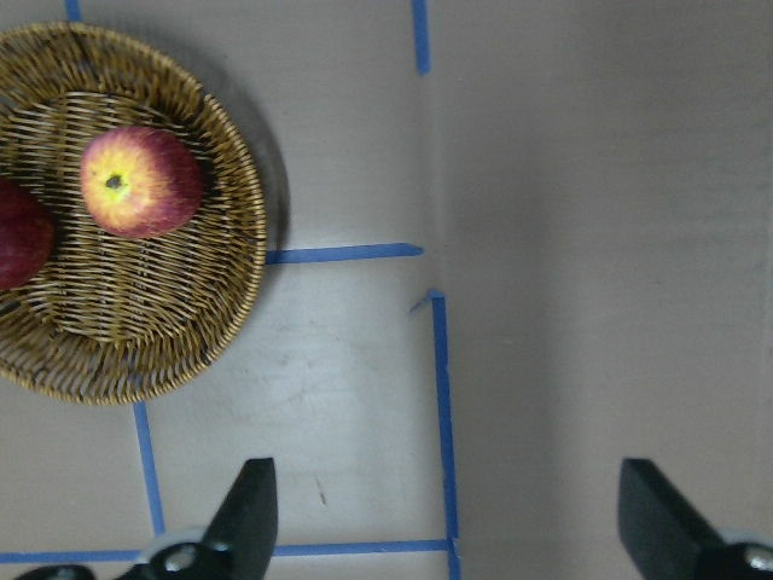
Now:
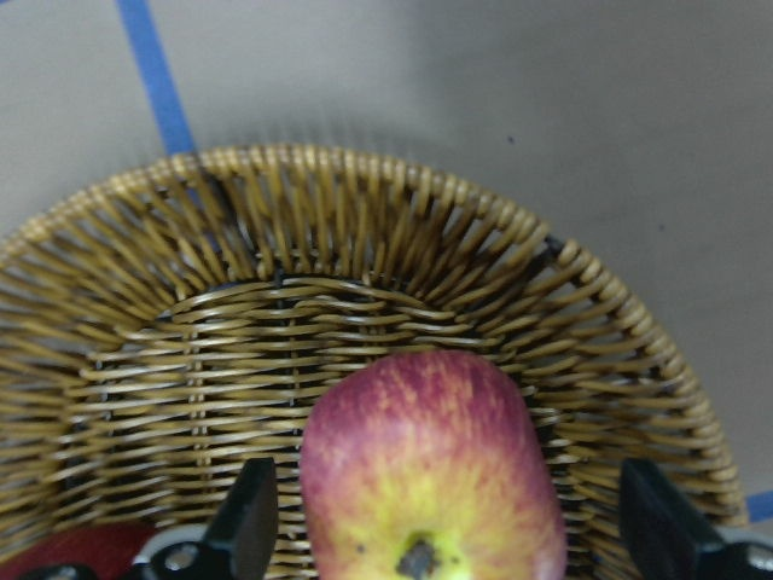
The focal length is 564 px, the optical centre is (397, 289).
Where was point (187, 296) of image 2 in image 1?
[65, 91]
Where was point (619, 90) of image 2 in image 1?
[276, 43]
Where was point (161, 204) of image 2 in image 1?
[53, 42]
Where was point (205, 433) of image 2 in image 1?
[63, 159]
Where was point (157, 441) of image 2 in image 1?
[40, 158]
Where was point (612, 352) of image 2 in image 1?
[236, 150]
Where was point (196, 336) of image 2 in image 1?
[66, 111]
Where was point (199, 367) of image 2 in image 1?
[66, 127]
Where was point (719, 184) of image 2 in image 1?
[314, 96]
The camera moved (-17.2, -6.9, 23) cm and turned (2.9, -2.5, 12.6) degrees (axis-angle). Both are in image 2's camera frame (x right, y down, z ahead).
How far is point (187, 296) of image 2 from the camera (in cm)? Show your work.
In image 1: (65, 91)
Lens distortion: small
With the camera's turn undone = (65, 91) rotated by (-2.9, 2.5, -12.6) degrees = (71, 198)
Parallax in x = 71 - 187 = -116 px
Pixels from centre = 71 - 397 = -326 px
Depth = (focal length * move right - pixels from centre * move ahead) / parallax = (564 * (-17.2) - (-326) * 23) / (-116) = (-9700.8 - (-7498)) / (-116) = -2202.8 / (-116) = 19.0 cm
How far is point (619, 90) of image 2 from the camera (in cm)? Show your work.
In image 1: (276, 43)
Lens distortion: small
With the camera's turn undone = (276, 43) rotated by (-2.9, 2.5, -12.6) degrees = (257, 107)
Parallax in x = 257 - 619 = -362 px
Pixels from centre = 257 - 397 = -140 px
Depth = (focal length * move right - pixels from centre * move ahead) / parallax = (564 * (-17.2) - (-140) * 23) / (-362) = (-9700.8 - (-3220)) / (-362) = -6480.8 / (-362) = 17.9 cm
